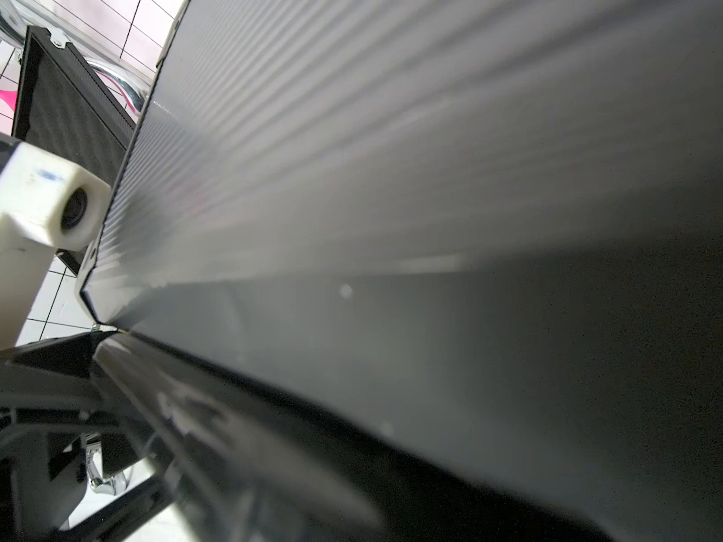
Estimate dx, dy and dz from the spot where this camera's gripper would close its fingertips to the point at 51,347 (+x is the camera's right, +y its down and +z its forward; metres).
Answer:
(-0.110, -0.024, 0.011)

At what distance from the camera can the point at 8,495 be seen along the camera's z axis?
0.08 meters

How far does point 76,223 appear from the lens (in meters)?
0.12

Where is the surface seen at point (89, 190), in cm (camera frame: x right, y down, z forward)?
(-11.4, -3.2, 11.6)

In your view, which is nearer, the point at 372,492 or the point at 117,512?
the point at 372,492

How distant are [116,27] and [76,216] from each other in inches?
25.04

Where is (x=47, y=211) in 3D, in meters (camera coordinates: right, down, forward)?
(-0.114, -0.020, 0.099)

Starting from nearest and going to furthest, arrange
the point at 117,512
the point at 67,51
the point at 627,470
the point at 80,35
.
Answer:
the point at 627,470 < the point at 117,512 < the point at 67,51 < the point at 80,35

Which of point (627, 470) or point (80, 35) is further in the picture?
point (80, 35)

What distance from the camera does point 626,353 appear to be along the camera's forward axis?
33mm

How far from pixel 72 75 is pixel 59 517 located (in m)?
0.41

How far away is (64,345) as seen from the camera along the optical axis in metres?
0.11

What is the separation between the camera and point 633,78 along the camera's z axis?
3.6cm

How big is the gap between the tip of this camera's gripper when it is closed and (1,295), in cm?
13.2

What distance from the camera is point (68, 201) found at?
107mm

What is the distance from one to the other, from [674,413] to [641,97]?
3.0cm

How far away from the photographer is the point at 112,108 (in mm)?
322

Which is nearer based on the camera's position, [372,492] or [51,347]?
[372,492]

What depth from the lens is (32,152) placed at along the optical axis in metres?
0.10

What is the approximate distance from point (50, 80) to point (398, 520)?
511mm

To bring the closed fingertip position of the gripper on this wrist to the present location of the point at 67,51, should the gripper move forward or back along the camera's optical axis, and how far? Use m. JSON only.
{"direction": "forward", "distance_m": 0.205}

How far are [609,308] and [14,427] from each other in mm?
138

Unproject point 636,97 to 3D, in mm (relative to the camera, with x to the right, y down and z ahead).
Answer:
(29, -17, 36)

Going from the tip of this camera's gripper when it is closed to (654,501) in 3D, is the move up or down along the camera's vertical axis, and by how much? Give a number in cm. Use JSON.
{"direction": "up", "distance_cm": 3.1}

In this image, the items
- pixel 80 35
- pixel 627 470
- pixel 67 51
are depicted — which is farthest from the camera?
pixel 80 35

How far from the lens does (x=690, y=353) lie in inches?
1.22
